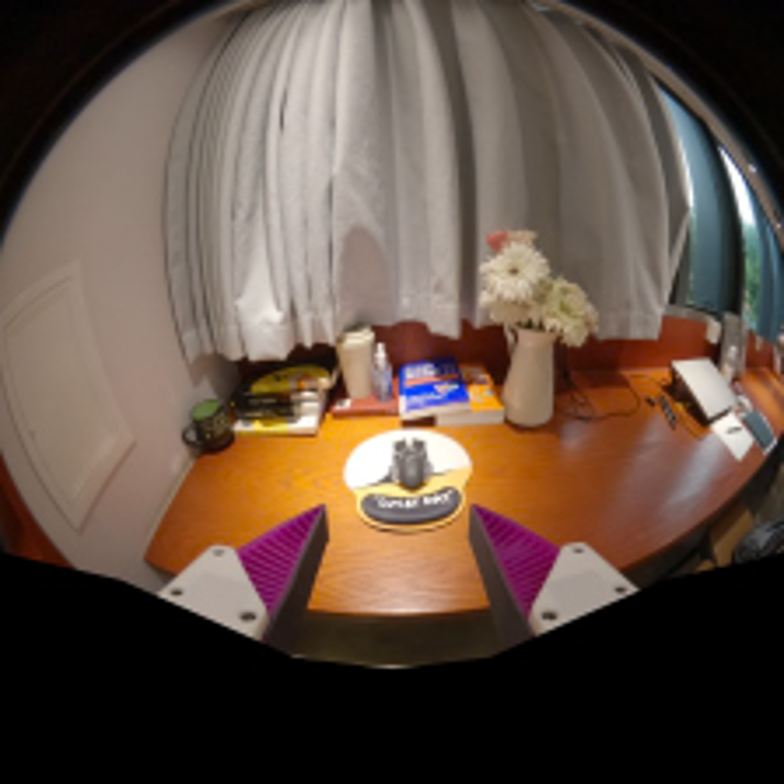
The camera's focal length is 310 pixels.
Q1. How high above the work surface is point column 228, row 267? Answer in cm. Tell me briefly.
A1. It's 38.3 cm up.

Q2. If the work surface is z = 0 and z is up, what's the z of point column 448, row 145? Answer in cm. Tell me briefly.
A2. It's 57.4 cm up.

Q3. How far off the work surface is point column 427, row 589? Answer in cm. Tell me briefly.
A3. Its height is 0.0 cm.

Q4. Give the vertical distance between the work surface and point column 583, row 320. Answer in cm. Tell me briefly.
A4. It's 25.7 cm up.

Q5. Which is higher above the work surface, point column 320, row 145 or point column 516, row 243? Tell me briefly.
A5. It's point column 320, row 145.

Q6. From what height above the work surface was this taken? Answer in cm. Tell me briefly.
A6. It's 41.2 cm up.

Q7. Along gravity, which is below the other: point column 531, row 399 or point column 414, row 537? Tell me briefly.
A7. Point column 414, row 537 is lower.

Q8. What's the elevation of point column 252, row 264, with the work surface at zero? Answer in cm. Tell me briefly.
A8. Its height is 37.6 cm.

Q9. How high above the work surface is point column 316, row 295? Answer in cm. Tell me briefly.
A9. Its height is 29.2 cm.

